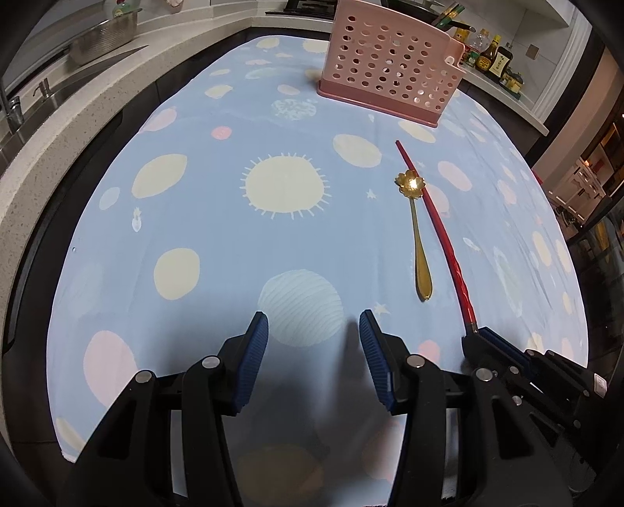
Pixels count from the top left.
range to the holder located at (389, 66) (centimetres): 22
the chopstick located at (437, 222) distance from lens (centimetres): 19
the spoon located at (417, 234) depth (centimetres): 18
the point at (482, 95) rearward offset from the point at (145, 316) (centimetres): 48
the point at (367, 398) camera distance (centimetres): 11
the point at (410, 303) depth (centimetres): 15
